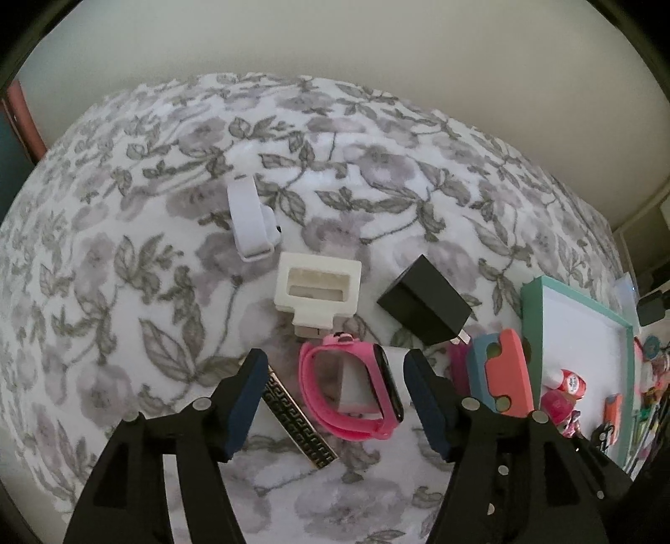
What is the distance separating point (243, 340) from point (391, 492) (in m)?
0.148

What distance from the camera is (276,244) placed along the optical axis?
0.612ft

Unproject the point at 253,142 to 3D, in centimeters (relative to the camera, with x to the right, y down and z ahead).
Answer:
(-8.5, -15.4, 23.1)

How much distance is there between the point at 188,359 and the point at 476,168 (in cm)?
35.4

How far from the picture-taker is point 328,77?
315mm

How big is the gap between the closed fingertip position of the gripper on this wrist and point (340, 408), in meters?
0.031

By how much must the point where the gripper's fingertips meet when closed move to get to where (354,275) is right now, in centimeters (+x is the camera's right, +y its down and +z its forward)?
(1.2, -4.2, 2.5)

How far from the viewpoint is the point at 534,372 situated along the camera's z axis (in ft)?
0.497

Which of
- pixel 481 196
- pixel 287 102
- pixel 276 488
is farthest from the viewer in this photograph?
pixel 287 102

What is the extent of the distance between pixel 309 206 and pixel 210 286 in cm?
10.1

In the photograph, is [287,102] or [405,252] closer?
[405,252]

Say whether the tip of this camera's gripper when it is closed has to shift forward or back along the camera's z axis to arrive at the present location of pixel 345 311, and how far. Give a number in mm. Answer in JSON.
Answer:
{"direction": "forward", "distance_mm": 24}

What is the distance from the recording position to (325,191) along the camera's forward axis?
0.211m

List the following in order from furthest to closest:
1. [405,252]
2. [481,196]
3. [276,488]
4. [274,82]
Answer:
[274,82]
[481,196]
[405,252]
[276,488]

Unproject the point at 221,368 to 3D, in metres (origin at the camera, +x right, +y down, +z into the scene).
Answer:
(-0.074, 0.053, 0.152)

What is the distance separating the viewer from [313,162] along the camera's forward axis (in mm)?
213

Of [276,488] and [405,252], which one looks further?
[405,252]

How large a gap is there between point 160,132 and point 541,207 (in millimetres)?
522

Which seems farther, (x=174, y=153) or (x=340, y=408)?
(x=174, y=153)

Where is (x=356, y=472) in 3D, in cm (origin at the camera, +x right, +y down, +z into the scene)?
(1.5, 12.1, 13.7)

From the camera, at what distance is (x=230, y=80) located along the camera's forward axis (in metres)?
0.290

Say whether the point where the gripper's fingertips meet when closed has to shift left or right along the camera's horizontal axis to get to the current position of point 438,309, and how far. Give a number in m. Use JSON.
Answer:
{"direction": "right", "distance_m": 0.062}

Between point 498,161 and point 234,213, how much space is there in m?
0.348

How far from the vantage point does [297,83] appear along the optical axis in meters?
0.290

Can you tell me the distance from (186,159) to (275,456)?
28.3 cm

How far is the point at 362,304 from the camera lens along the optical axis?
7.08 inches

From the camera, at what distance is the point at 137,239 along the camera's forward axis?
0.174 metres
